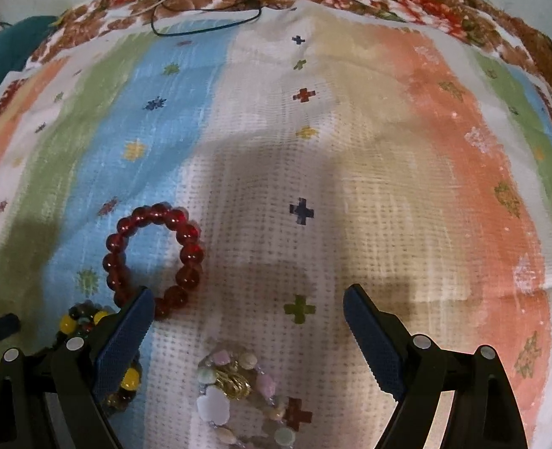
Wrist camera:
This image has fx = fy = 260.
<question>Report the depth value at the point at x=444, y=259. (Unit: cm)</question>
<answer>14.2 centimetres.</answer>
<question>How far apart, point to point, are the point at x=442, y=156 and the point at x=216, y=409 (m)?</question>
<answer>0.238 metres.</answer>
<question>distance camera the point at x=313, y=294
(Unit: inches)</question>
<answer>5.4 inches.</answer>
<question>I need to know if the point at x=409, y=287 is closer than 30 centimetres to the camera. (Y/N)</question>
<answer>Y.</answer>
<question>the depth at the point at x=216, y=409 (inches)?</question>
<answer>4.2 inches.</answer>
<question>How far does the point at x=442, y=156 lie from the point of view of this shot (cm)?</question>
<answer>18.0 centimetres.</answer>
